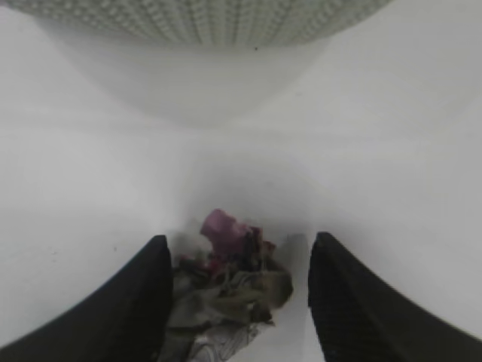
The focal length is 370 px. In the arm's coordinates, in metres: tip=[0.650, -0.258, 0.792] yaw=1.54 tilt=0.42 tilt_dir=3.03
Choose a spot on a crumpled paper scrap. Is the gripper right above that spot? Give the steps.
Crumpled paper scrap: pixel (225, 290)
Going straight down, the gripper lands at: (238, 243)
Gap right in the picture ≈ -0.005 m
Gap up in the picture ≈ -0.013 m
Picture right, in the arm's axes = (cos(yaw), sin(yaw)) = (cos(1.54), sin(1.54)) = (0.031, 1.000)
Picture up, in the arm's axes = (-sin(yaw), cos(yaw)) = (-1.000, 0.031)
Move = gap right · picture right + gap up · picture up = -0.005 · (0.031, 1.000) + (-0.013) · (-1.000, 0.031) = (0.013, -0.005) m
Target = tip + move = (0.650, -0.258) + (0.013, -0.005) = (0.663, -0.263) m
Distance to move = √(0.013² + (-0.005)²) = 0.014 m
Lined up (within 0.02 m)? 0.014 < 0.02, so yes
